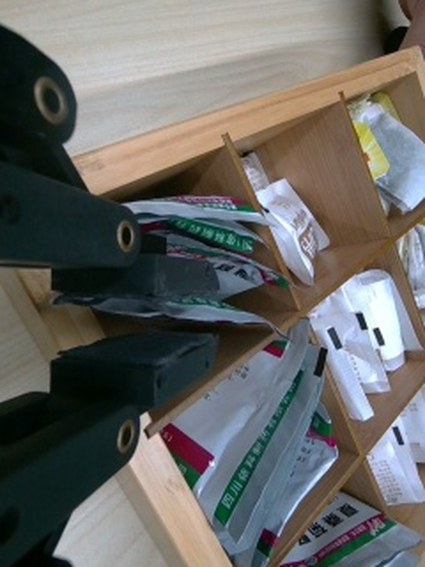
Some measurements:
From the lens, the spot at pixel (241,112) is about 14 centimeters away.
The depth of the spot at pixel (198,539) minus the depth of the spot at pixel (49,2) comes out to -6 centimeters.
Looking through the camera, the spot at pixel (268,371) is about 15 centimeters away.
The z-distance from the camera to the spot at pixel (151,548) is 19 centimeters.
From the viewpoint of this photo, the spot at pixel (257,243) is 14 centimeters away.
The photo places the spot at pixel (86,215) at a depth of 6 centimeters.
